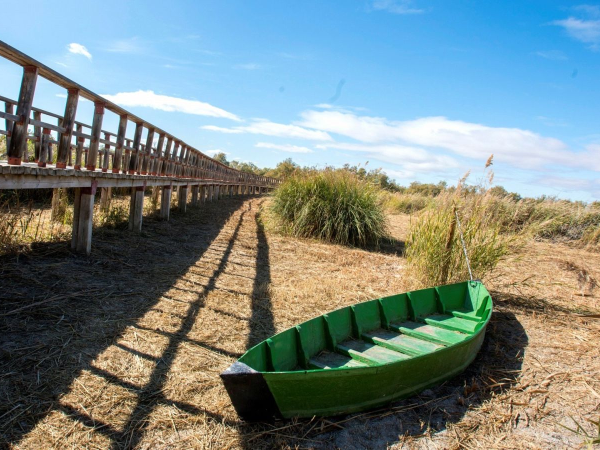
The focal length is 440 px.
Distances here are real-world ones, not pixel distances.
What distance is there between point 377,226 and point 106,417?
26.7 feet

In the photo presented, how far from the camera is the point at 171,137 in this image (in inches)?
426

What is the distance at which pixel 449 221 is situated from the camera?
603cm

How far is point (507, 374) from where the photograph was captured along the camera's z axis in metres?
4.03

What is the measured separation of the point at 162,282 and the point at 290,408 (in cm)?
324

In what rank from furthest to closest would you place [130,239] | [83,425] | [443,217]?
1. [130,239]
2. [443,217]
3. [83,425]

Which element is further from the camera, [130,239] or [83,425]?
[130,239]

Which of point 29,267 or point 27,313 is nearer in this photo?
point 27,313

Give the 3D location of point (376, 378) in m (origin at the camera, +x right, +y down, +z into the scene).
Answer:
(0.52, 1.04, 2.97)

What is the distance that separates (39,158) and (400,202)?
18932mm

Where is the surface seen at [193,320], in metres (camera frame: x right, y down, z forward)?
(-1.08, 0.97, 4.39)

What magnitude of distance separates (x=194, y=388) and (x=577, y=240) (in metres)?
15.5

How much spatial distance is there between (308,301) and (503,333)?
230 centimetres

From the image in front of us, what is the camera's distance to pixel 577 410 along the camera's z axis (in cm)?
347

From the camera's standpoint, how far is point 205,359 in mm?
3597

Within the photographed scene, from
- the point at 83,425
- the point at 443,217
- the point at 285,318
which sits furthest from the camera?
the point at 443,217

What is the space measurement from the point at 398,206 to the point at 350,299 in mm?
16575

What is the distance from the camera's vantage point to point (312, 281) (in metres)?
6.54

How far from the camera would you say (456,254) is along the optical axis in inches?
241

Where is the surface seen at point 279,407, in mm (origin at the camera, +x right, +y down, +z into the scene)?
(-133, 1152, 2759)

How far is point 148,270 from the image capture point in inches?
238

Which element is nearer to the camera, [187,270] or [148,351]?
[148,351]

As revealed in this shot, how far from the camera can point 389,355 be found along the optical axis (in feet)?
12.8
